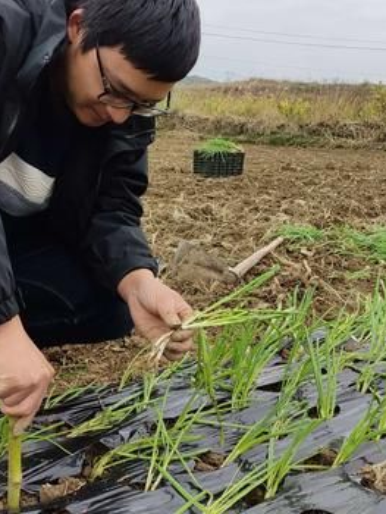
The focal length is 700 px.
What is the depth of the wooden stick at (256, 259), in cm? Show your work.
Edges: (232, 275), (285, 239)
Actual span ≈ 32.2 cm
Apparent span = sqrt((285 - 232)^2 + (275 - 239)^2) = 64 px
Depth = focal length * actual span / apparent span = 700 * 32.2 / 64 = 352.2 cm
